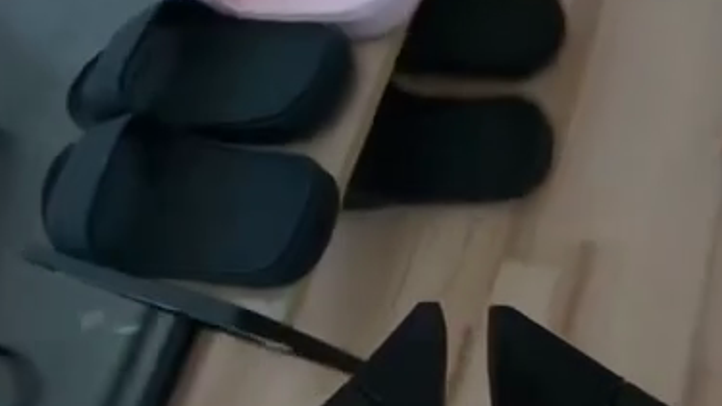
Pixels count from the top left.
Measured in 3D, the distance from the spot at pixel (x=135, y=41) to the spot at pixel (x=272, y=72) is 10 centimeters.
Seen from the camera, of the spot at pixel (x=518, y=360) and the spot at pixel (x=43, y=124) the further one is the spot at pixel (x=43, y=124).
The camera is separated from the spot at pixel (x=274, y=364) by 51 centimeters.
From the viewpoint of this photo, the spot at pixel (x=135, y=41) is 40 centimeters away.
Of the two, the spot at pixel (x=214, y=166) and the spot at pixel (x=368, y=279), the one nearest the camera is the spot at pixel (x=214, y=166).
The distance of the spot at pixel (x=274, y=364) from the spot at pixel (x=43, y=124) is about 225 centimeters.
